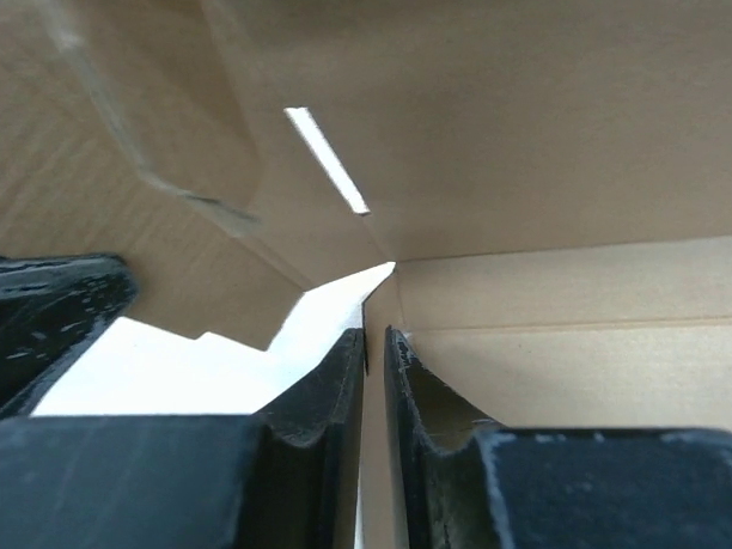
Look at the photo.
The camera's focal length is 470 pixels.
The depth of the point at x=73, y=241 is 0.092 metres.
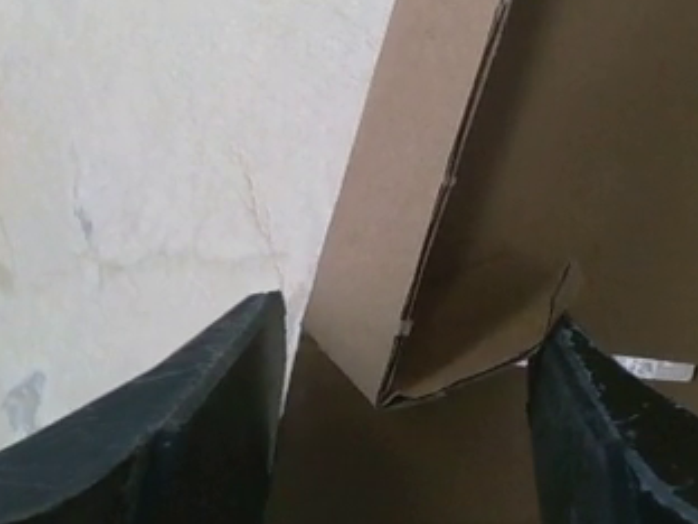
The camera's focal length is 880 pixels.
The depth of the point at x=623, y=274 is 0.152 metres.
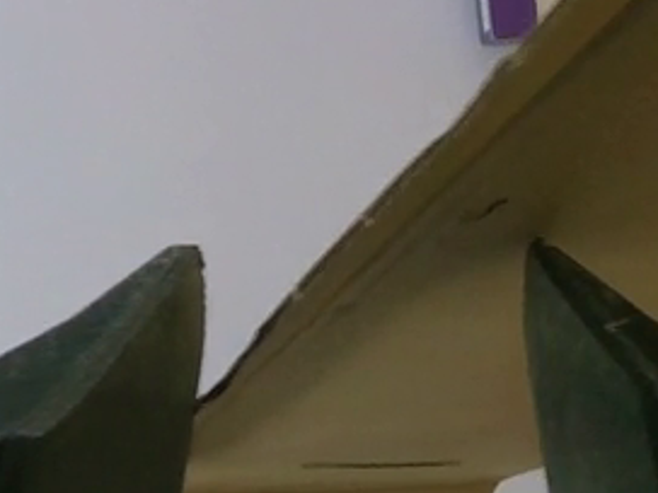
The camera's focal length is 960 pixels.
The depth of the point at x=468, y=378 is 0.207 metres.
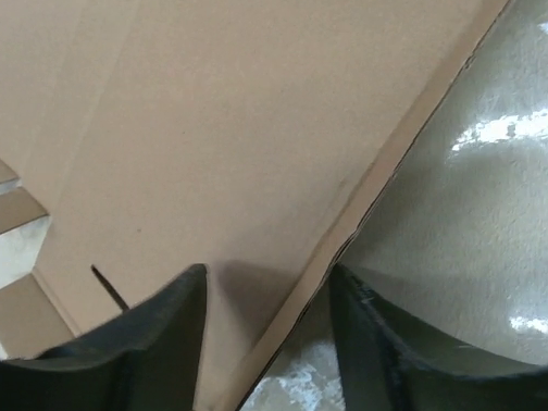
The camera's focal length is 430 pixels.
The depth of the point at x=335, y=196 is 0.150 metres.
